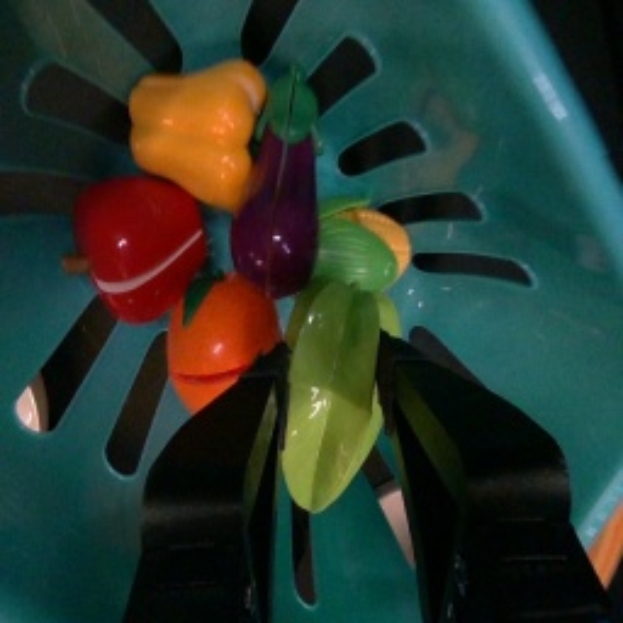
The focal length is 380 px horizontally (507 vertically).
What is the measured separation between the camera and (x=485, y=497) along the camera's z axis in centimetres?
7.1

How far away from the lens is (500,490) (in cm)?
7.1

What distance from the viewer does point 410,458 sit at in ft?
0.377

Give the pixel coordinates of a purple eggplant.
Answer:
(278, 222)

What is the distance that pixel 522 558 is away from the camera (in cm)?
6.7

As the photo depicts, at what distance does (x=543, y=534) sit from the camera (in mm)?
70

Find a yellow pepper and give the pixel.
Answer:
(203, 130)

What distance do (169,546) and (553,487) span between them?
0.237 feet

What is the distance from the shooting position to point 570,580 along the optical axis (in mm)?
65

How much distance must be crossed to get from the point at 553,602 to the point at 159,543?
0.069 m

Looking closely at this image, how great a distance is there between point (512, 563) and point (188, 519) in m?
0.058

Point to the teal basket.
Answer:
(522, 149)

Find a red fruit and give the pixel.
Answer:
[137,247]

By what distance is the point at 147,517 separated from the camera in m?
0.070

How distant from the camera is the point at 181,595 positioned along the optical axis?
6.5cm

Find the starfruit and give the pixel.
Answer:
(332, 402)

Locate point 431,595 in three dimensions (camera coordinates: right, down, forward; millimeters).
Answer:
(31, 56, 99)

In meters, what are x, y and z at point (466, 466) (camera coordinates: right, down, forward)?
(0.029, 0.023, 0.073)
